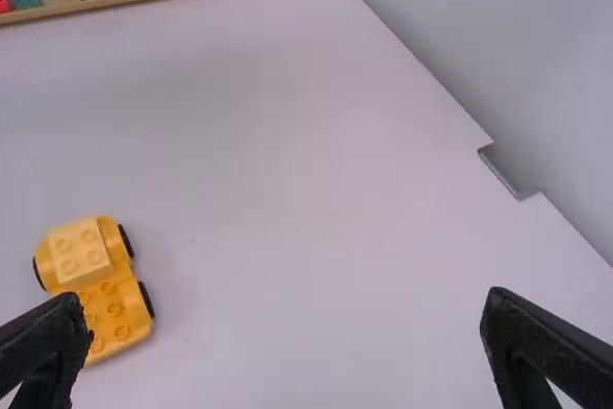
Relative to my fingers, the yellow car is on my left.
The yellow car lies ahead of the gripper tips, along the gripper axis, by 133 millimetres.
